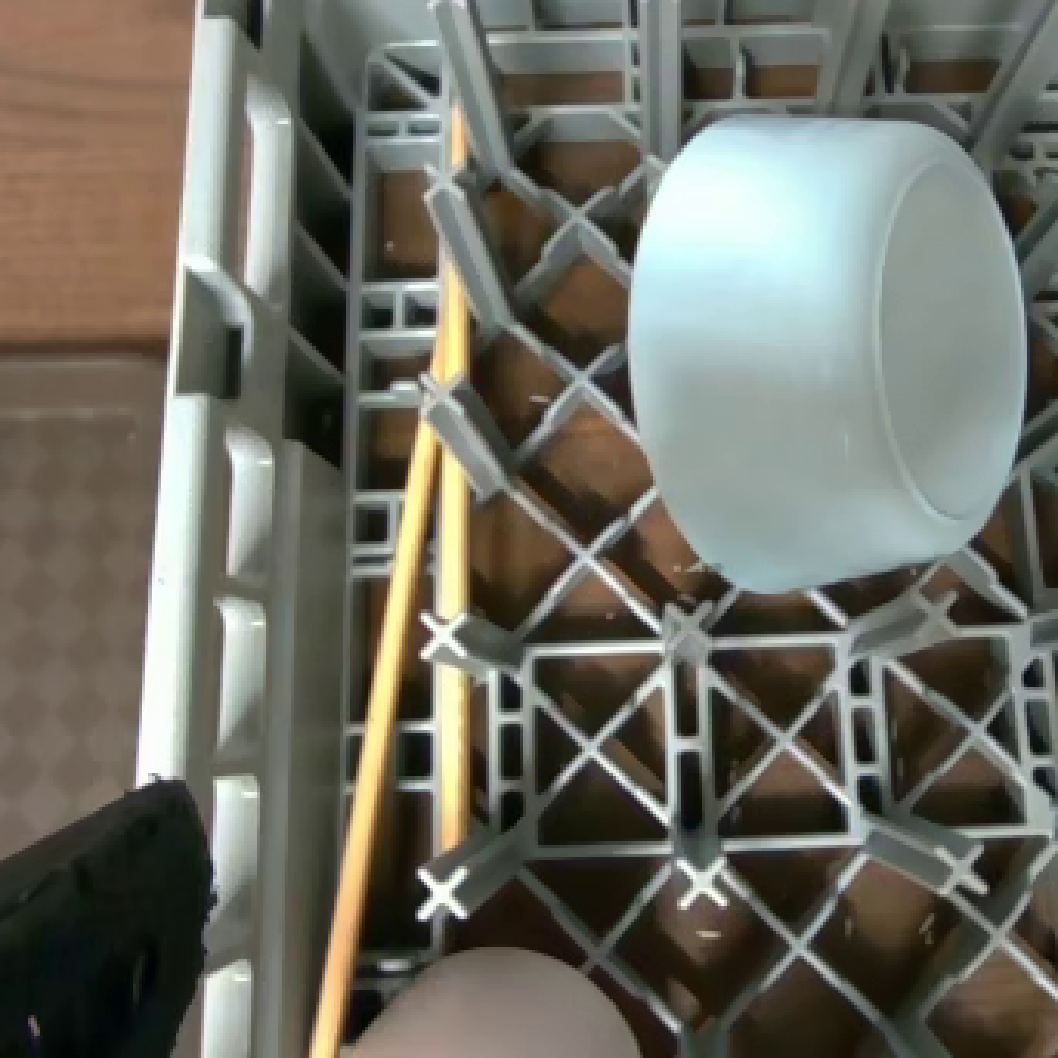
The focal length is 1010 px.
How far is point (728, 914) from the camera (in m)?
0.276
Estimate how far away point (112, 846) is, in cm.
8.3
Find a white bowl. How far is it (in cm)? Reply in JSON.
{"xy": [827, 298], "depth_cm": 19.5}
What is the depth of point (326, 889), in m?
0.262
